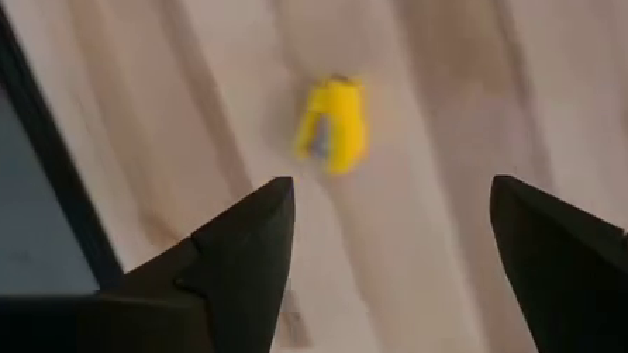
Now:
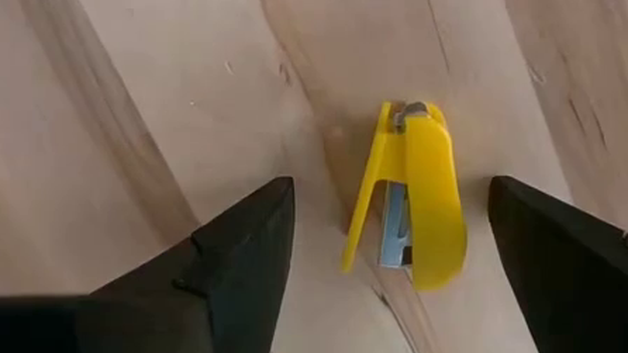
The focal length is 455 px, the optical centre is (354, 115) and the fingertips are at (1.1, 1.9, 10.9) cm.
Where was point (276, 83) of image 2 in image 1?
[277, 58]
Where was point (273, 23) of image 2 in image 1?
[280, 26]
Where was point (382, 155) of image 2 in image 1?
[318, 100]
